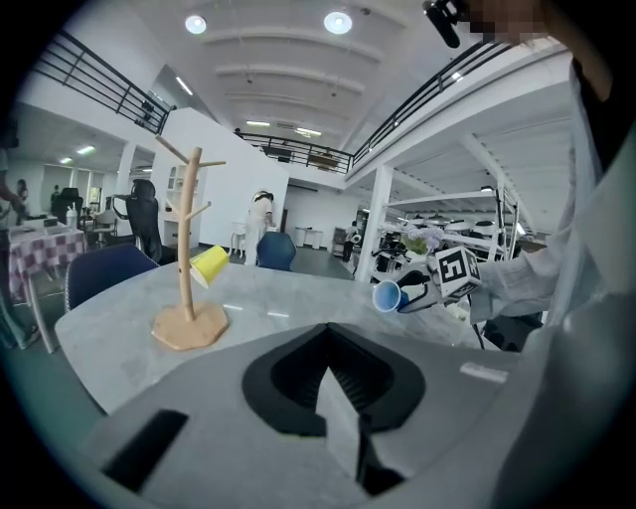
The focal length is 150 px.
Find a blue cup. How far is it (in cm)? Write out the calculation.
Position in the image: (390, 297)
Endpoints: (376, 309), (399, 286)
Size in the image = √((399 − 376)² + (309 − 286)²) = 33 px
Actual size ≈ 7.5 cm
Depth = focal length × actual size ÷ size in the image = 150 × 7.5 ÷ 33 = 34.1 cm
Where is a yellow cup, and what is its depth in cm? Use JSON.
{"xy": [206, 265], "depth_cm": 25.0}
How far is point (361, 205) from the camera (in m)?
5.802
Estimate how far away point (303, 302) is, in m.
0.453
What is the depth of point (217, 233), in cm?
310.9
